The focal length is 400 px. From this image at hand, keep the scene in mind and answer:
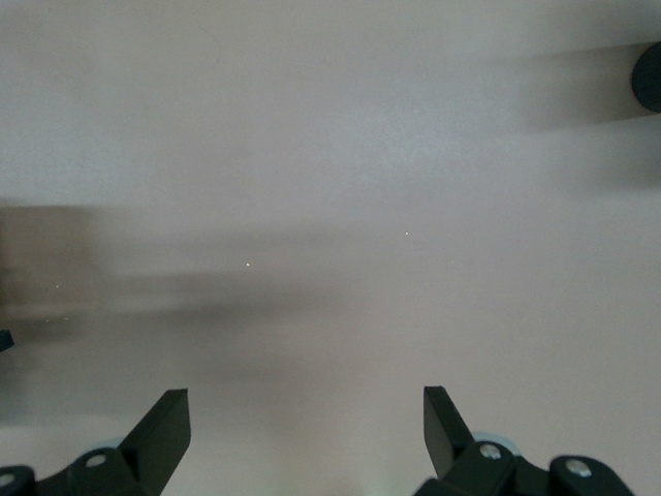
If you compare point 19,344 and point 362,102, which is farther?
point 19,344

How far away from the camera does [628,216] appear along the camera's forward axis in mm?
578

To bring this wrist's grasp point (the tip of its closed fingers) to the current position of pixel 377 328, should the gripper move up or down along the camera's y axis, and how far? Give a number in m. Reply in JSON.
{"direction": "down", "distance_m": 0.063}

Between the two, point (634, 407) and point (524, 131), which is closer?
point (524, 131)

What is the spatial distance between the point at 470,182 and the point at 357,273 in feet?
0.697

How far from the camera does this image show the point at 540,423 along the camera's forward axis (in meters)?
0.642

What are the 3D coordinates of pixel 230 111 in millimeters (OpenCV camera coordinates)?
(-148, -200, 576)

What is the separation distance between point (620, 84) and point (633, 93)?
0.076 ft

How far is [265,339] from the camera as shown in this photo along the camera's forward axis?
637 millimetres

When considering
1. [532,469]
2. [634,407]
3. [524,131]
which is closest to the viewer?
[532,469]

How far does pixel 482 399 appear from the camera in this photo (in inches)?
25.15

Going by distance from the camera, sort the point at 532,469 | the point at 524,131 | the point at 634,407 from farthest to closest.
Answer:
1. the point at 634,407
2. the point at 524,131
3. the point at 532,469

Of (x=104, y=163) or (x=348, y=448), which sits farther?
(x=348, y=448)

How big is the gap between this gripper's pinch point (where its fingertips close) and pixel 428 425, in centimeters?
4.9

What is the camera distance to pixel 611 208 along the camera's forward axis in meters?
0.577

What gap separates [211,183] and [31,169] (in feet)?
0.914

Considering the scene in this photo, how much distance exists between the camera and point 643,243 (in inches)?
22.97

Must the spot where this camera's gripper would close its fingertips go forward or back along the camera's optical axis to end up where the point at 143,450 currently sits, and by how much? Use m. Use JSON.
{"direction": "back", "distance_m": 0.049}

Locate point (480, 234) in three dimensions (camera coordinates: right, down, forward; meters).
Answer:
(0.219, -0.023, 0.592)

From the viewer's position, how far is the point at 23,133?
59.4cm

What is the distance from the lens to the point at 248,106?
57.4cm

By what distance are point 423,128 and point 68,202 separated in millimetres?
547

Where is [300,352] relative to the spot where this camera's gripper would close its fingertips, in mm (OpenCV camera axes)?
(-42, 105, 475)

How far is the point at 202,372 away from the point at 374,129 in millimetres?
468

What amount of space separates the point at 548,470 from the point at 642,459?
759 mm

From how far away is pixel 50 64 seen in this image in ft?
1.883

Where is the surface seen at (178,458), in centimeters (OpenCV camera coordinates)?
(-5.5, 7.4, 14.1)
